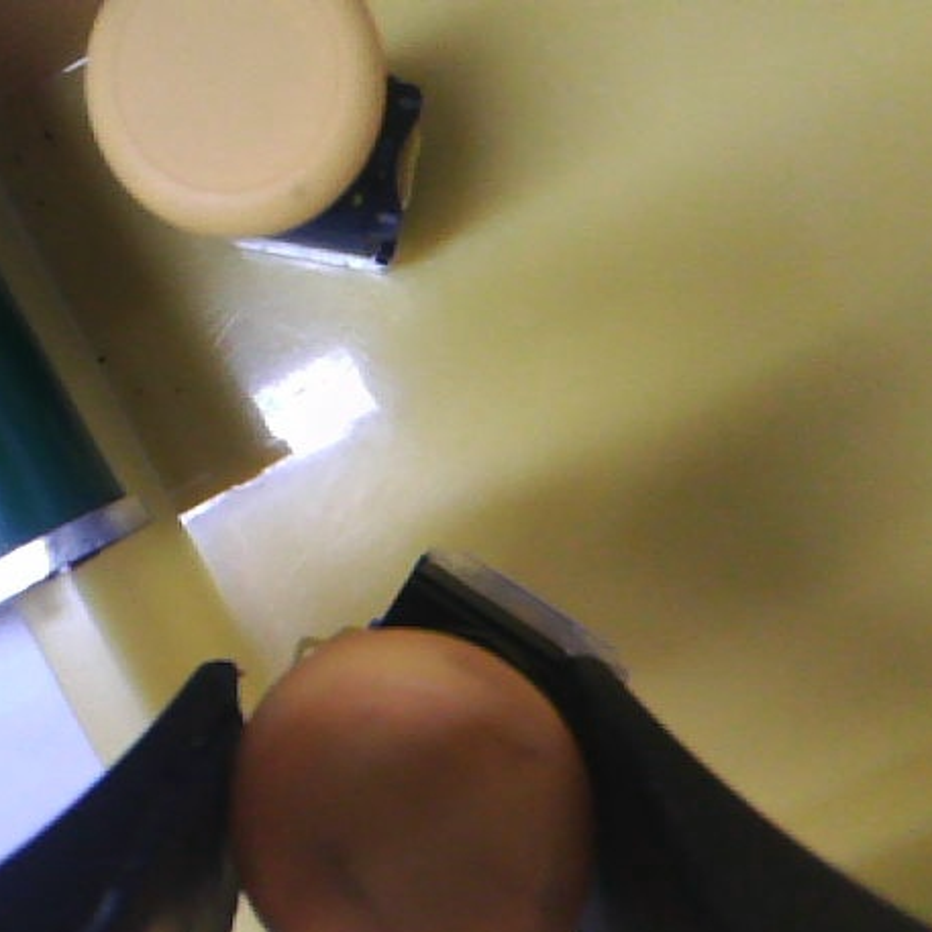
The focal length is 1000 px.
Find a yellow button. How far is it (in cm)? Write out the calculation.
Location: (233, 111)
Edges: (92, 118), (380, 118)
Size in the image = 380 - 92 = 288 px
True size ≈ 3.8 cm
Distance from the camera = focal length · true size / size in the image = 1000 · 3.8 / 288 = 13.2 cm
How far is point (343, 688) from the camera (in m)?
0.098
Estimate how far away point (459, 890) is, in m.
0.092
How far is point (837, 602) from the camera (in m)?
0.206
